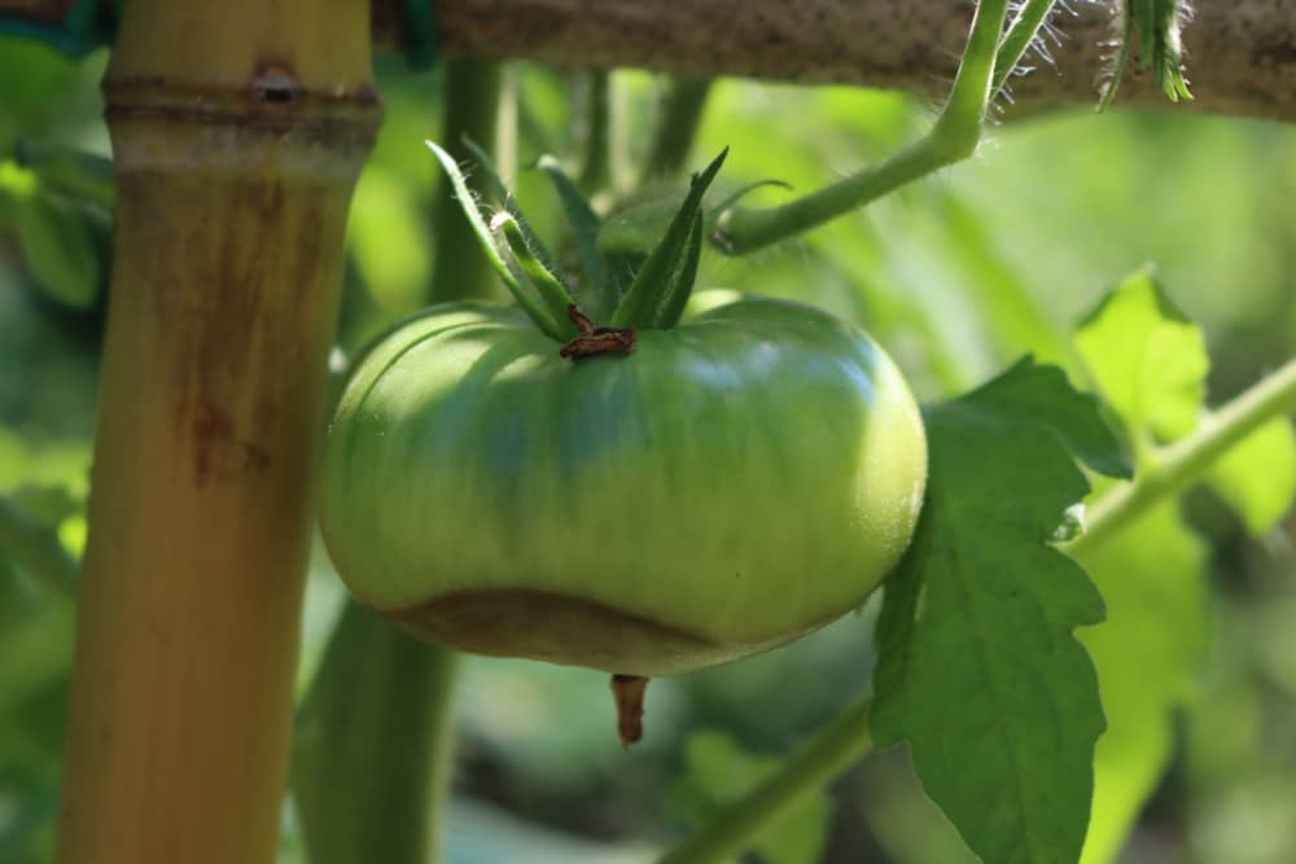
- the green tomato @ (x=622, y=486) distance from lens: 278 millimetres
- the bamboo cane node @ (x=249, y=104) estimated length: 34 millimetres
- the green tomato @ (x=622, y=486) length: 68 millimetres
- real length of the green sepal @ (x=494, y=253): 27 millimetres
